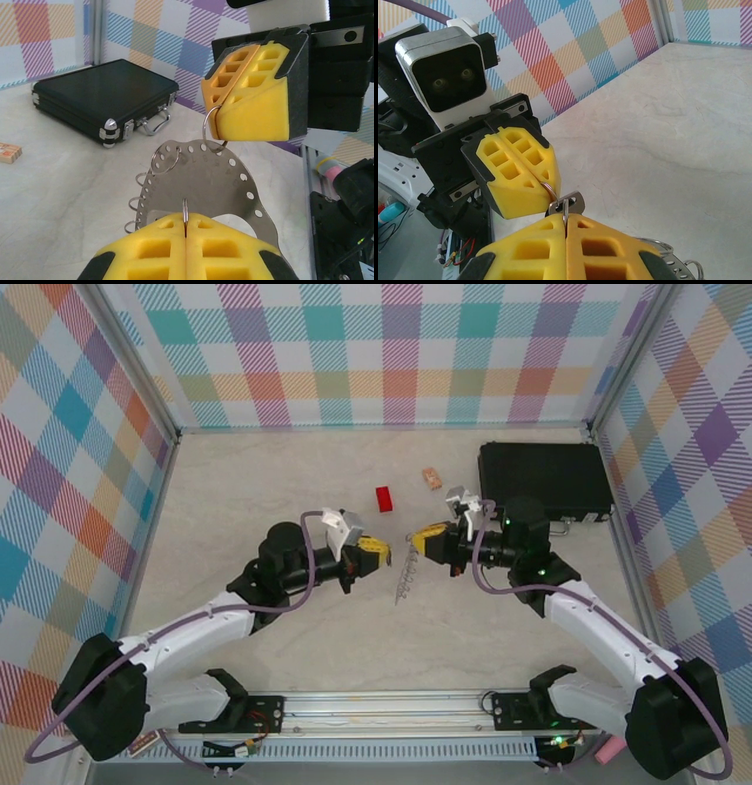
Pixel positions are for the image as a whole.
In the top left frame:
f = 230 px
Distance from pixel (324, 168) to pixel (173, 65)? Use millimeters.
approx. 515 mm

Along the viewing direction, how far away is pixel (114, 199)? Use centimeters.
approx. 36.4 cm

